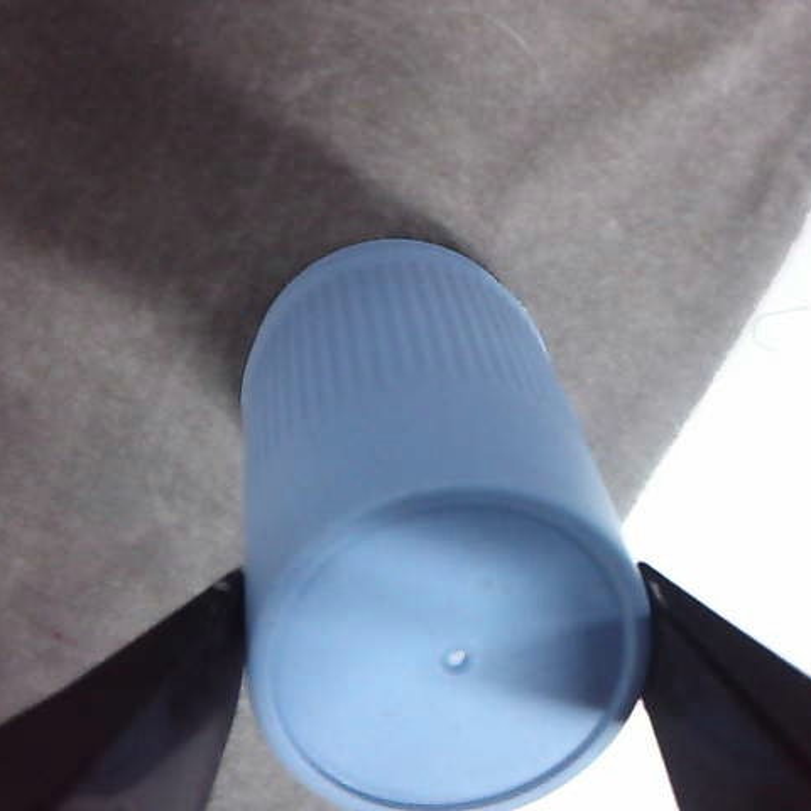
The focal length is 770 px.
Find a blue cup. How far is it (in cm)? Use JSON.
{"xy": [450, 600], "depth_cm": 10.3}
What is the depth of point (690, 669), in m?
0.096
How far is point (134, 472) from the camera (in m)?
0.224
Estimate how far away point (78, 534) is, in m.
0.228
